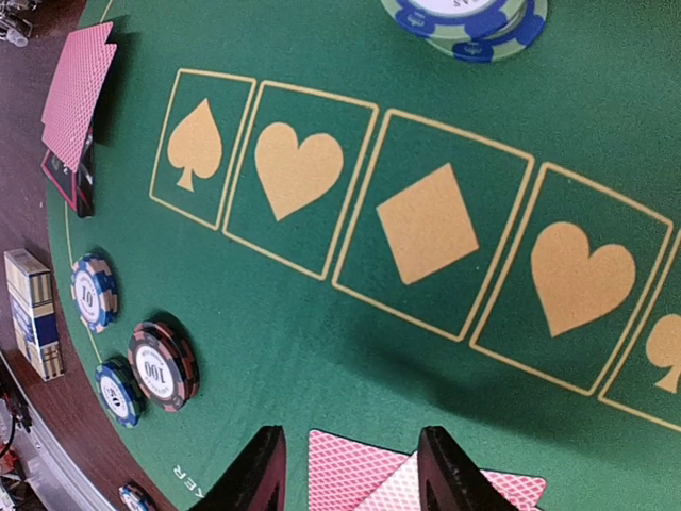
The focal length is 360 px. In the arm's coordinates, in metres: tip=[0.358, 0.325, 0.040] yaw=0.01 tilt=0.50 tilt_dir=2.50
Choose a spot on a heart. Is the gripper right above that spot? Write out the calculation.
Heart: at (296, 175)
Where the gripper would land: (377, 410)
Gap right in the picture ~ -0.024 m
Gap up in the picture ~ 0.076 m
Picture right, in the arm's axes = (cos(yaw), sin(yaw)) = (cos(0.01), sin(0.01)) = (1.000, 0.010)
Picture up, in the arm's axes = (-sin(yaw), cos(yaw)) = (-0.010, 1.000)
Move = gap right * picture right + gap up * picture up = -0.024 * (1.000, 0.010) + 0.076 * (-0.010, 1.000) = (-0.025, 0.076) m
Goal = tip + move = (0.358, 0.325) + (-0.025, 0.076) = (0.333, 0.401) m
Distance to move = sqrt((-0.025)**2 + 0.076**2) = 0.080 m
Lined up (within 0.02 m)? 0.080 >= 0.02, so no
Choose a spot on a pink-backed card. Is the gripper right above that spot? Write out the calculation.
Pink-backed card: at (86, 58)
Where the gripper would land: (377, 410)
Gap right in the picture ~ -0.148 m
Gap up in the picture ~ 0.154 m
Picture right, in the arm's axes = (cos(yaw), sin(yaw)) = (cos(0.01), sin(0.01)) = (1.000, 0.010)
Picture up, in the arm's axes = (-sin(yaw), cos(yaw)) = (-0.010, 1.000)
Move = gap right * picture right + gap up * picture up = -0.148 * (1.000, 0.010) + 0.154 * (-0.010, 1.000) = (-0.150, 0.153) m
Goal = tip + move = (0.358, 0.325) + (-0.150, 0.153) = (0.208, 0.478) m
Distance to move = sqrt((-0.150)**2 + 0.153**2) = 0.214 m
Lined up (within 0.02 m)? 0.214 >= 0.02, so no
